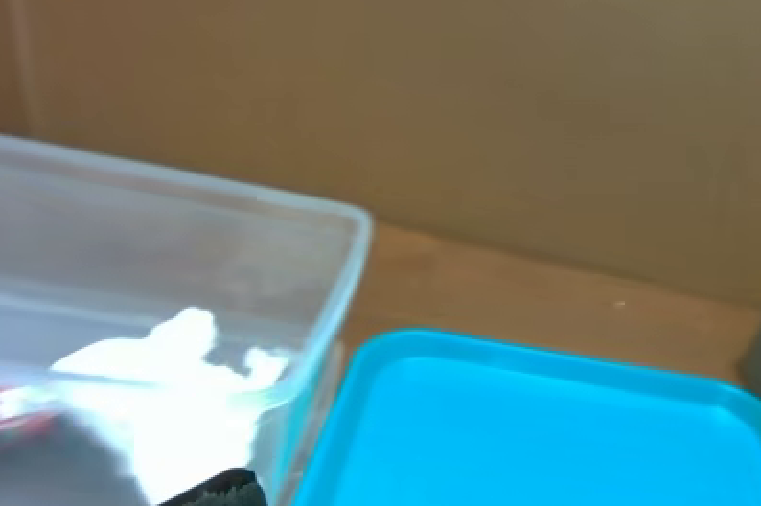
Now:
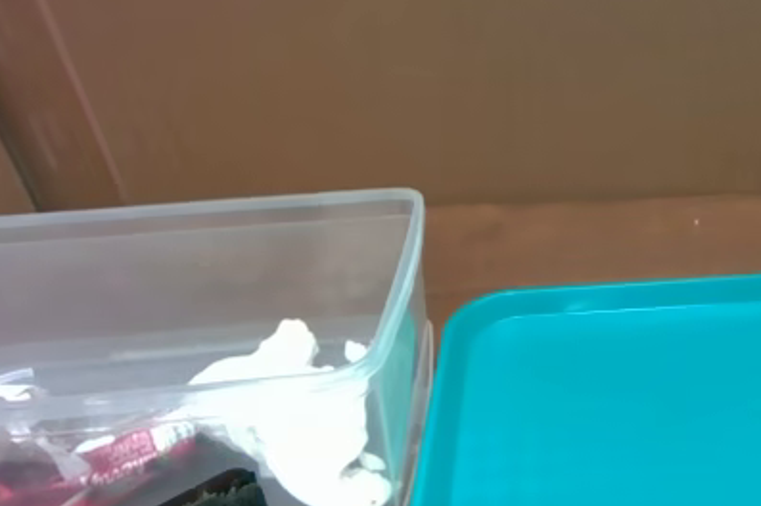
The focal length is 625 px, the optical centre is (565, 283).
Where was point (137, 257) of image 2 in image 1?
[39, 199]
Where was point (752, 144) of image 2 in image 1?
[687, 246]
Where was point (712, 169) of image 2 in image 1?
[645, 259]
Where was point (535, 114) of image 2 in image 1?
[495, 162]
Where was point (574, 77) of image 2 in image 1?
[540, 139]
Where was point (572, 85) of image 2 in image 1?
[537, 145]
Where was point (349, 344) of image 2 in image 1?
[254, 350]
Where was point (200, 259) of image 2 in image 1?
[112, 219]
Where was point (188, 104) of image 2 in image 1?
[141, 50]
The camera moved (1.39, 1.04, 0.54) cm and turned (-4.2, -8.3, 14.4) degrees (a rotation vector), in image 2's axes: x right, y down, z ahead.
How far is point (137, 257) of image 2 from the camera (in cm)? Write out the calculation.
Same point in image 1: (39, 199)
Lens distortion: small
Corrected for the turn = (39, 199) rotated by (4.2, 8.3, -14.4) degrees = (166, 274)
Parallax in x = 166 - 137 = 29 px
Pixels from centre = 166 - 565 = -399 px
Depth = (focal length × move right - pixels from centre × move ahead) / parallax = (625 × 1.39 - (-399) × 0.54) / 29 = (868.75 - (-215.46)) / 29 = 1084.21 / 29 = 37.4 cm
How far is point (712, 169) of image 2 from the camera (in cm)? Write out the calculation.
Same point in image 1: (645, 259)
Lens distortion: small
Corrected for the turn = (645, 259) rotated by (4.2, 8.3, -14.4) degrees = (725, 180)
Parallax in x = 725 - 712 = 13 px
Pixels from centre = 725 - 565 = 160 px
Depth = (focal length × move right - pixels from centre × move ahead) / parallax = (625 × 1.39 - 160 × 0.54) / 13 = (868.75 - 86.4) / 13 = 782.35 / 13 = 60.2 cm
